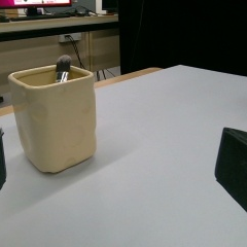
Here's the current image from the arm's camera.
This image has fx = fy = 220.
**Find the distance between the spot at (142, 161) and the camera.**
Around 0.289 m.

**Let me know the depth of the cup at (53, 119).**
Around 0.223 m.

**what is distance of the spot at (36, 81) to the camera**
Around 0.268 m.

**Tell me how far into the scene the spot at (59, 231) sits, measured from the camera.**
Around 0.192 m.

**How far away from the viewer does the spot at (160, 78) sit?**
Around 0.617 m.

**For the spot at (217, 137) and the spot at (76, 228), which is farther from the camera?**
The spot at (217, 137).

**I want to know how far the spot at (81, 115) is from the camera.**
Around 0.245 m.

